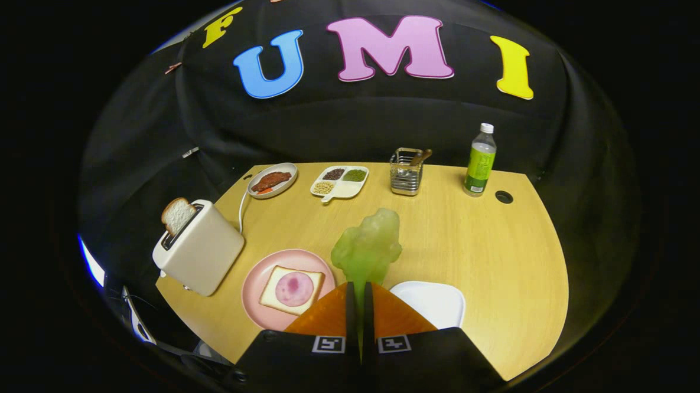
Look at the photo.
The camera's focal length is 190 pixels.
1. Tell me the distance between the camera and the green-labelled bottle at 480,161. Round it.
0.36 m.
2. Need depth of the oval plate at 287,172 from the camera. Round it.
0.71 m.
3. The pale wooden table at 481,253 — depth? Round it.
0.29 m.
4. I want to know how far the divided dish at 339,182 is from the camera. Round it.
0.56 m.
